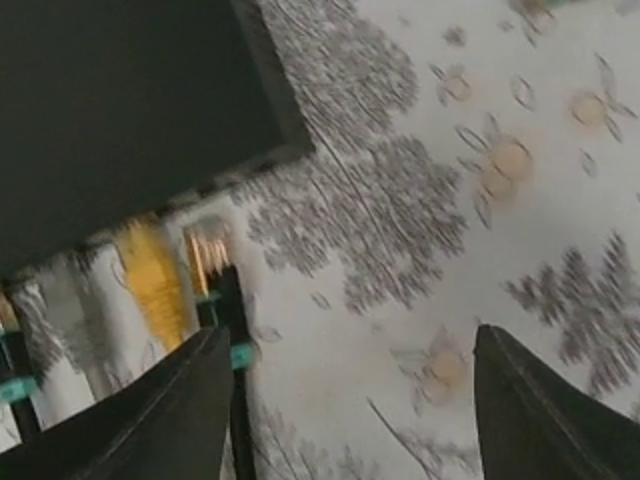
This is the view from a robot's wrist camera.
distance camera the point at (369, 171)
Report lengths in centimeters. 22.5
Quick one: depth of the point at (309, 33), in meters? 0.229
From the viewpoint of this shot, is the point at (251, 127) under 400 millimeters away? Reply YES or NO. YES
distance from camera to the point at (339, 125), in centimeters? 22.7
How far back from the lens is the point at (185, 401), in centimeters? 10.9
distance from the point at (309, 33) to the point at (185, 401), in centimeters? 14.7
